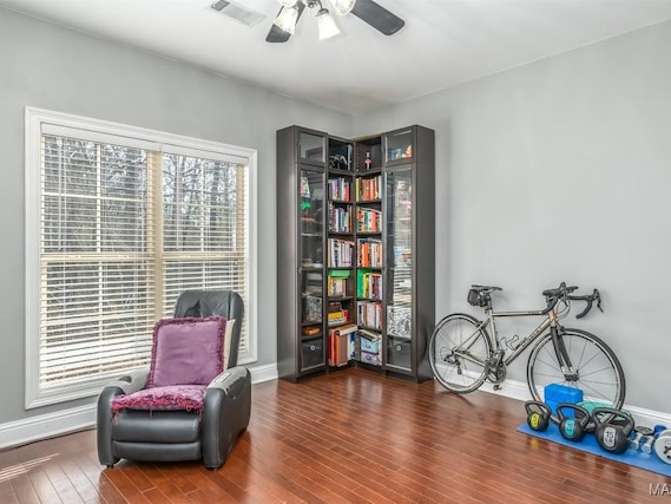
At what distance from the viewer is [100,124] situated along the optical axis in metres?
3.43

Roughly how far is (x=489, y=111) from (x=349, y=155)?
5.20 feet

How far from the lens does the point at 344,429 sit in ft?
10.5

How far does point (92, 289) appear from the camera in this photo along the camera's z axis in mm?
3413

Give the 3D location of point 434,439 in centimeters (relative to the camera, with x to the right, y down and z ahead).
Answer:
(70, 132, 302)

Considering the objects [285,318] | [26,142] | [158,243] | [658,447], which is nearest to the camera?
[658,447]

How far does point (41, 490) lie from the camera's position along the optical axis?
97.1 inches

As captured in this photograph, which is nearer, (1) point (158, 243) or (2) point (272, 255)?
(1) point (158, 243)

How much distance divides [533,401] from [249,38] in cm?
365

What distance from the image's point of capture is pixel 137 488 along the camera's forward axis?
2.46 metres

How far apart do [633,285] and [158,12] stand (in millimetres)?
4036

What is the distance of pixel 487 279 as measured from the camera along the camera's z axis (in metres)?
4.14

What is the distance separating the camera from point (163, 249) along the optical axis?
3.82 m

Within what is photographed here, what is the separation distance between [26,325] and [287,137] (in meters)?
2.75

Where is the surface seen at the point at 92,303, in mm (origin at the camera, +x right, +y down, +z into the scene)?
(-1891, 405, 3411)

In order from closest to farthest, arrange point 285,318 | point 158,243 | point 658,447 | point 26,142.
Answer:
point 658,447 → point 26,142 → point 158,243 → point 285,318

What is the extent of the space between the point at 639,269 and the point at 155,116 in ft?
13.5

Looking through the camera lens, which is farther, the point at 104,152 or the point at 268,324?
the point at 268,324

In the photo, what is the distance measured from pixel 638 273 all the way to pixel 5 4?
4910 millimetres

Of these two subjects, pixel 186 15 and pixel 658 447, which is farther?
pixel 186 15

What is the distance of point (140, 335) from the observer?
12.1ft

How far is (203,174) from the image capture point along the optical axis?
408cm

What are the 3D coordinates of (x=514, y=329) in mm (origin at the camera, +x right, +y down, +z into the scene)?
(1661, 721, 3933)
